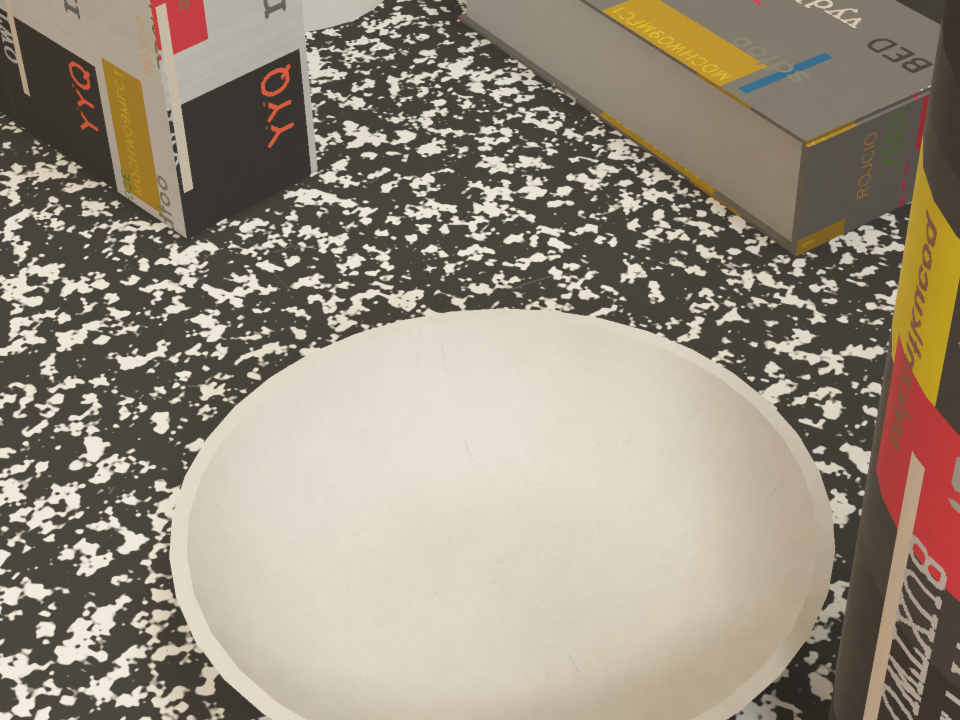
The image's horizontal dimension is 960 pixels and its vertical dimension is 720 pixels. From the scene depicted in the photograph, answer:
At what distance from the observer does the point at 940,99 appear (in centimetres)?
19.2

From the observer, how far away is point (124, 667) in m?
0.32

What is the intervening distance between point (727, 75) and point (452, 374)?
11.0 cm

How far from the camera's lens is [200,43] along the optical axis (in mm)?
397

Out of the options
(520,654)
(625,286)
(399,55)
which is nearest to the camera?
(520,654)

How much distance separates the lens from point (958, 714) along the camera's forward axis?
0.723 ft

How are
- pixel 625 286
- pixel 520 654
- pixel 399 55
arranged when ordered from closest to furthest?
pixel 520 654, pixel 625 286, pixel 399 55

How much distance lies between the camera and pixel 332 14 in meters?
0.50

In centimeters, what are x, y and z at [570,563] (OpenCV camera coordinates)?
(1.7, 3.8, 33.4)

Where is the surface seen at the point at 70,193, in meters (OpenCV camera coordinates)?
(-0.101, -0.041, 0.439)

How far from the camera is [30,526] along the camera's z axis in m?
0.35

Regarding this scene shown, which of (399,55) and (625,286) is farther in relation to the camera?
(399,55)

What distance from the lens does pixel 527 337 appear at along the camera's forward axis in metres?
0.36

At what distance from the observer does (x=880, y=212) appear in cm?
42.3

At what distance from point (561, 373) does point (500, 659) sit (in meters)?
0.07

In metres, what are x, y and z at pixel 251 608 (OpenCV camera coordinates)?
(-0.040, 0.044, 0.315)

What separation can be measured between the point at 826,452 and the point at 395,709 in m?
0.11

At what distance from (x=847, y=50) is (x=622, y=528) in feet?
0.48

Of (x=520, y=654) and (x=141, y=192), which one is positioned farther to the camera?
(x=141, y=192)

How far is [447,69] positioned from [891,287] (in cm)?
14.2

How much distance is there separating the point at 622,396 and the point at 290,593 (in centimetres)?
7.7

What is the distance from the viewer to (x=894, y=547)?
8.77 inches

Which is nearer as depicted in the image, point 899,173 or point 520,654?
point 520,654
